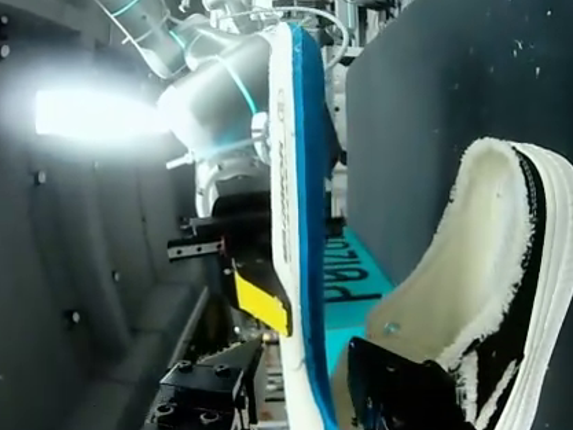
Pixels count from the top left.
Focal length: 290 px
Query: Checking: how far is the spot at pixel (114, 111) from my camera right now? [feet] Reply in plain English.
Result: 7.1 feet or so.
Query: Compute the norm of the vector from the spot at pixel (114, 111) to the spot at pixel (121, 268). [feet] Reply in plain English.
Result: Roughly 7.0 feet.
Query: How far is the spot at pixel (74, 368) to the spot at pixel (430, 120)? [feet] Reply in plain English.
Result: About 11.9 feet, straight-line.
Query: What is the depth value of the spot at pixel (318, 0)? [feet] Reply in plain English.
Result: The depth is 9.7 feet.
Query: Estimate the distance from the camera to the spot at pixel (124, 426). [feet] Reply in plain English.
Result: About 7.2 feet from the camera.
Query: At what distance from the camera does the spot at pixel (74, 368) appear? [feet] Reply in plain English.
Result: 7.3 feet or so.
Query: Give me the direct distance from the spot at pixel (124, 426) to the spot at pixel (81, 397). [feet] Reply in plain English.
Result: Straight line: 2.0 feet.
